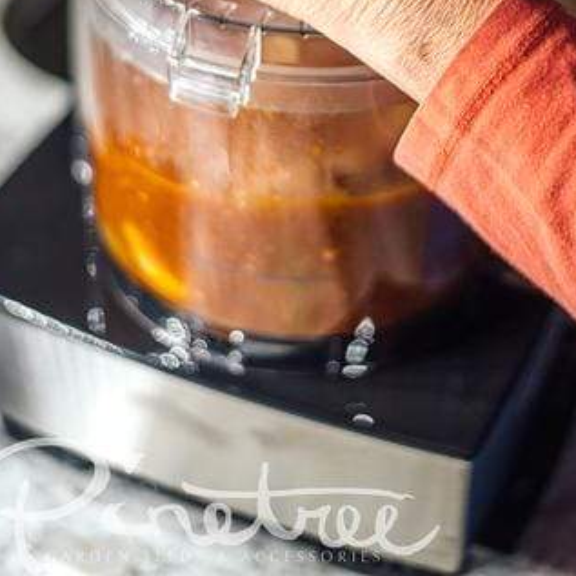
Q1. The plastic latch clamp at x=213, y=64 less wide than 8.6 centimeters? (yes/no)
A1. yes

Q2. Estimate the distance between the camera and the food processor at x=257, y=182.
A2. about 87.6 centimeters

